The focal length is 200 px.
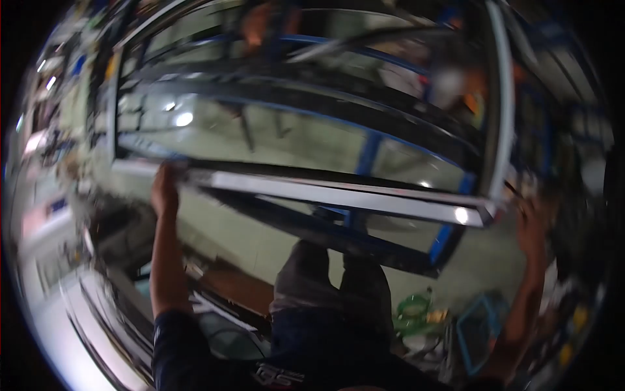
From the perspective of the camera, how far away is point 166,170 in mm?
416

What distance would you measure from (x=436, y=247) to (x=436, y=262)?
0.04 m

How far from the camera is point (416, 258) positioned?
1.530ft

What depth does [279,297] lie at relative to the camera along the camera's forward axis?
58.3 cm

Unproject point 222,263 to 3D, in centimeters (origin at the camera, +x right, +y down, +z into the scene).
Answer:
(-86.8, 63.0, 169.0)

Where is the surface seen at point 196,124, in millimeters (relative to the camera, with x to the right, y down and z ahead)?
(-1081, -670, 1535)

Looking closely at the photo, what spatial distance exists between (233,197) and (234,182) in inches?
6.41

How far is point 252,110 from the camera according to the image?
114.9 centimetres

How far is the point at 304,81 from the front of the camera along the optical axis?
1.221 ft

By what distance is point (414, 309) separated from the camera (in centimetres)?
137.8

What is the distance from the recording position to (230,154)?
1223mm

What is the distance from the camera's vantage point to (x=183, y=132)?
1.79 meters

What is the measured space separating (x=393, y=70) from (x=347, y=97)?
817mm

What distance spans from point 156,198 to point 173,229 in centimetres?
11.0

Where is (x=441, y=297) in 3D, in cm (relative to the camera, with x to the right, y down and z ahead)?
(110.4, 86.4, 130.9)

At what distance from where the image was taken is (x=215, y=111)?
4.005 ft

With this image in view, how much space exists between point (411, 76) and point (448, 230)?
2.774ft
